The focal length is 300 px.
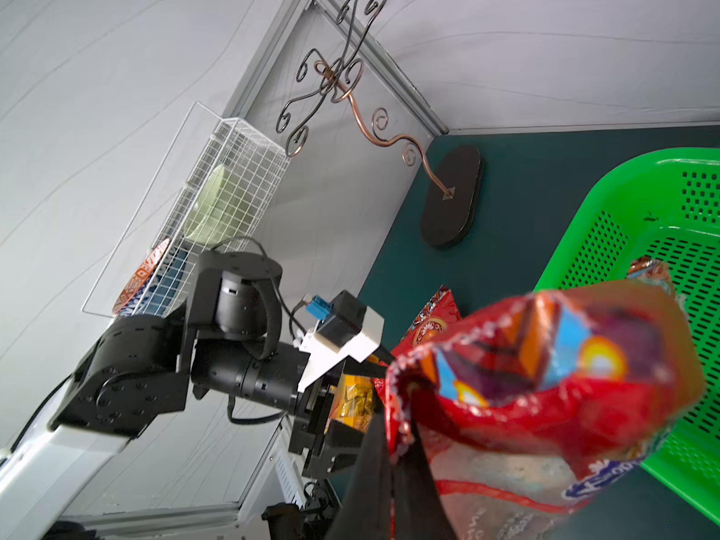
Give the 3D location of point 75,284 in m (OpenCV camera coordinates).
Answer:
(-0.446, 0.020, 0.512)

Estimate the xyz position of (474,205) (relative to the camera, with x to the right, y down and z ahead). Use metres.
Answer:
(0.222, -0.115, 0.567)

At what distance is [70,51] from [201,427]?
66.2 centimetres

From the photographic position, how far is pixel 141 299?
43.2 cm

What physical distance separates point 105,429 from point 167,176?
39.8 centimetres

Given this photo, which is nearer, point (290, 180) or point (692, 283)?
point (692, 283)

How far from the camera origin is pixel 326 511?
54.9 centimetres

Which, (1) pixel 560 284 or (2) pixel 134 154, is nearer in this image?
(1) pixel 560 284

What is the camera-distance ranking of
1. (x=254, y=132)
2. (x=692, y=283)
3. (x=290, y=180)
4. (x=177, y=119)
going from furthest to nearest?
(x=290, y=180) → (x=177, y=119) → (x=254, y=132) → (x=692, y=283)

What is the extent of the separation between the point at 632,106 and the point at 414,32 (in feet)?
1.172

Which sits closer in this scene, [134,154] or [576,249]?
[576,249]

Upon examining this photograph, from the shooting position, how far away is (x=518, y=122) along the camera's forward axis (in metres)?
0.562

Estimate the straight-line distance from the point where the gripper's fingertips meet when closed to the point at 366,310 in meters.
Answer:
0.165

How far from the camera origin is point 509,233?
498 millimetres

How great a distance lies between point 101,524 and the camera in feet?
2.100

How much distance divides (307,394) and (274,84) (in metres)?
0.523

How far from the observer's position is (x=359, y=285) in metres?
0.779

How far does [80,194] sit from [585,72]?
0.754 metres

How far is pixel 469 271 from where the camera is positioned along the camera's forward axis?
1.737ft

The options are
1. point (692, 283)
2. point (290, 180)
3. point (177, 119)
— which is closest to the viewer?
point (692, 283)

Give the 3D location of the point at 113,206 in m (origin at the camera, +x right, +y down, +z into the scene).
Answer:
(-0.388, -0.094, 0.507)

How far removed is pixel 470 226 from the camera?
0.563 meters

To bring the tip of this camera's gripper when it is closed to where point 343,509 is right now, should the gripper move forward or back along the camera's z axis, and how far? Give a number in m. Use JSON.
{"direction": "back", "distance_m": 0.032}

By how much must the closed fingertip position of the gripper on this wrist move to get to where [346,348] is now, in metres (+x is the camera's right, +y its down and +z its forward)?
(-0.018, 0.012, 0.162)

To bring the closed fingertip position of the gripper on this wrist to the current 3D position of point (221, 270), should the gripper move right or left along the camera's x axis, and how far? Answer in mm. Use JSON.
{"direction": "left", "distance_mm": 120}

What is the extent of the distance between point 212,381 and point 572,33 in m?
0.550

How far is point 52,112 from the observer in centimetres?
44.9
